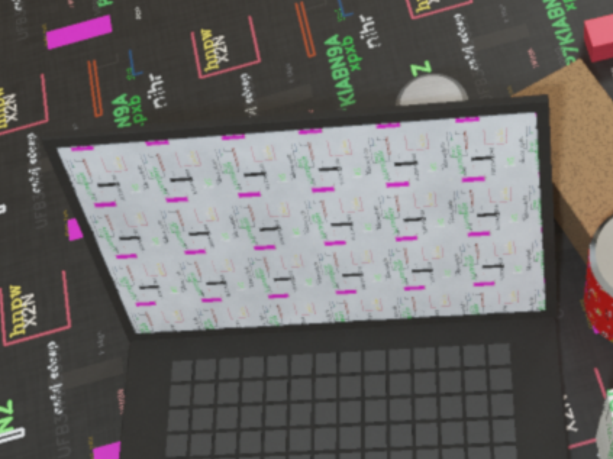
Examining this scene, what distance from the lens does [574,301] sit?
31.72 inches

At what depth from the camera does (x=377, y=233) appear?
0.749 meters

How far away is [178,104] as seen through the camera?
37.19 inches

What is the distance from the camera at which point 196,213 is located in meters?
0.752

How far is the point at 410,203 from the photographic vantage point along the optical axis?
725 millimetres

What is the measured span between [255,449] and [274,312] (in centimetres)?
10.3

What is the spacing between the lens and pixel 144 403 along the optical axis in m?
0.837

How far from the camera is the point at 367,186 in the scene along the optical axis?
718 millimetres

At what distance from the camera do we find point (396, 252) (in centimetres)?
76.0

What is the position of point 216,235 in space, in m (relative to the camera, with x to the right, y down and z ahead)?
(-0.064, 0.004, 0.766)

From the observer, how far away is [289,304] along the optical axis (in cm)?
81.0

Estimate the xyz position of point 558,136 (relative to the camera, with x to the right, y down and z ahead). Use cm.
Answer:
(19.3, -7.1, 78.7)

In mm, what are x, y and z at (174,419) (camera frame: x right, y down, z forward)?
(-100, 144, 826)
